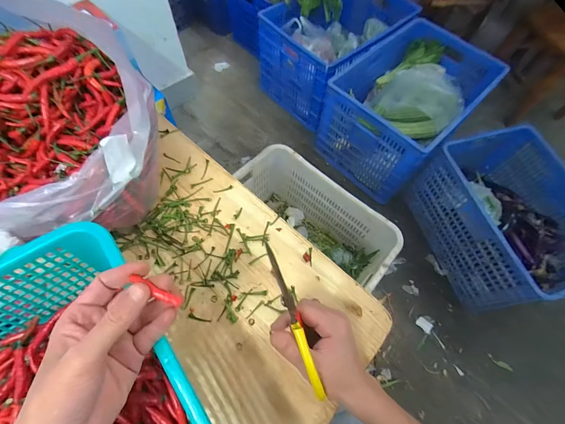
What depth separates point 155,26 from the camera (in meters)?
1.187

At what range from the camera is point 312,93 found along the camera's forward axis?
134.8 cm

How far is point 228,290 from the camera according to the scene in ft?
1.335

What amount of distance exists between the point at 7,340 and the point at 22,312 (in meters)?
0.050

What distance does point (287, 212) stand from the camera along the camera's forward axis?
124.3cm

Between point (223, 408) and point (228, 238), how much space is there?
0.220 m

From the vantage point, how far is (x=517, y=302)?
2.948ft

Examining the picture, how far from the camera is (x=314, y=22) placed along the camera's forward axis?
4.726ft

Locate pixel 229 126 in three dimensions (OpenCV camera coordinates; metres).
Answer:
(-0.276, -0.445, 1.487)

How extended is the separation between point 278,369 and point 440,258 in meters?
1.093

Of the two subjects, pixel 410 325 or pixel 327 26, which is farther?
pixel 327 26

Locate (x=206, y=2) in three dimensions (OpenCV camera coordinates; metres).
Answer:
(-0.448, -1.225, 1.666)

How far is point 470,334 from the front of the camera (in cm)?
115.2

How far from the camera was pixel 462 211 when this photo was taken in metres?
1.058

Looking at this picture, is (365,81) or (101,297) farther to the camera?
(365,81)

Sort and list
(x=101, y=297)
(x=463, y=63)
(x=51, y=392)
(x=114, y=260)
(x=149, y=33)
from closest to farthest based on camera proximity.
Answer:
1. (x=51, y=392)
2. (x=101, y=297)
3. (x=114, y=260)
4. (x=149, y=33)
5. (x=463, y=63)

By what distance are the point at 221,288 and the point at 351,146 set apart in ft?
3.348

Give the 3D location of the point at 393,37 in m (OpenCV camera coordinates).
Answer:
(0.491, -0.769, 1.258)

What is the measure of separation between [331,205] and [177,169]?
745 millimetres

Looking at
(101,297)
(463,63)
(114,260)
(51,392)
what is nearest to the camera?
(51,392)

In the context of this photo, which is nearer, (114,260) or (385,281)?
(114,260)

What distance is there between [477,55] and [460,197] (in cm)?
69.4

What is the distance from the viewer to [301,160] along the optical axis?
1090 mm
